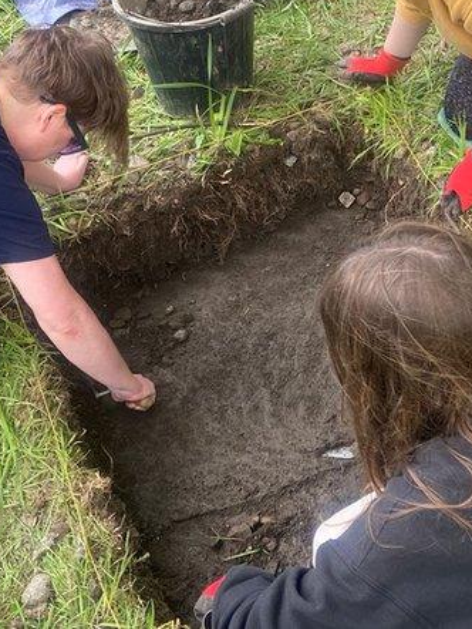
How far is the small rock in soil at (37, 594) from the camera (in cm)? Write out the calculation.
Opposite edges: (47, 574), (27, 613)
Actual size ≈ 10.3 cm
Size in pixels = √((47 - 27)² + (613 - 574)²) = 44 px
Focal length ≈ 780 px
Distance from the camera = focal length × actual size / size in pixels = 780 × 10.3 / 44 = 182.6 cm
